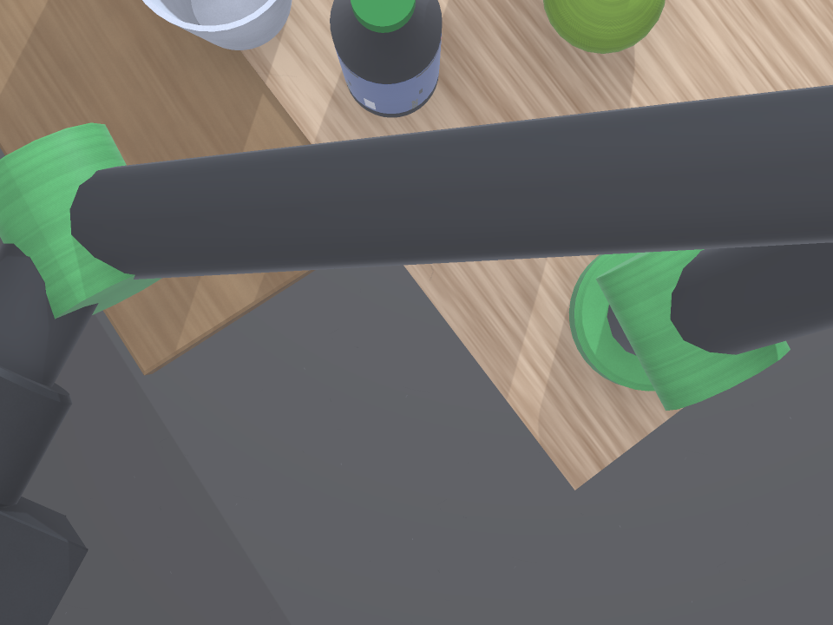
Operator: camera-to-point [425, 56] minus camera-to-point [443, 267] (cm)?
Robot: roughly -12.7 centimeters
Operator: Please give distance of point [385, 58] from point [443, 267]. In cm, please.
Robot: roughly 17.2 centimeters
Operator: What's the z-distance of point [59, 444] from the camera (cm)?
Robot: roughly 164.7 centimeters
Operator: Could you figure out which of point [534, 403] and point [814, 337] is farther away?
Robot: point [814, 337]
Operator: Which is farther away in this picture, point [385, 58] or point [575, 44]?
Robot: point [575, 44]
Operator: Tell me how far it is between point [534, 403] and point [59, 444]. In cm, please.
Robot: roughly 102.6 centimeters
